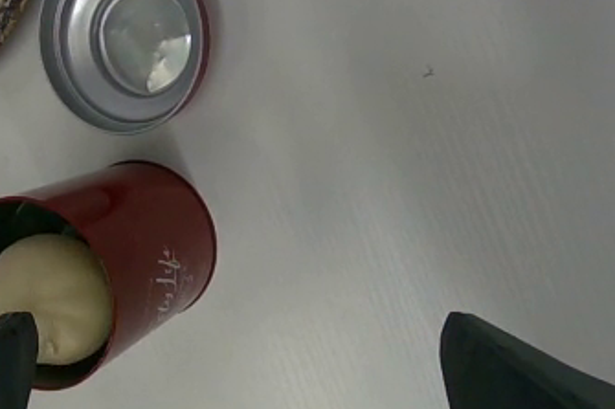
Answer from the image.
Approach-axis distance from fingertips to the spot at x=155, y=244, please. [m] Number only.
0.117

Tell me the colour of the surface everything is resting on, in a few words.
Pale grey or off-white

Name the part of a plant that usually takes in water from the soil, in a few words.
The roots

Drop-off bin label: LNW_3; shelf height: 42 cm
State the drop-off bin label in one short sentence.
The drop-off bin label is LNW_3.

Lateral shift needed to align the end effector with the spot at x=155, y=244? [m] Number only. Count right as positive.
-0.036

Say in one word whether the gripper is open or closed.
Open

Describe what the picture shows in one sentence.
A red cylindrical tin lies on its side on a pale surface with a rounded cream-coloured object in its open end, near a round metal lid and between two dark gripper fingers.

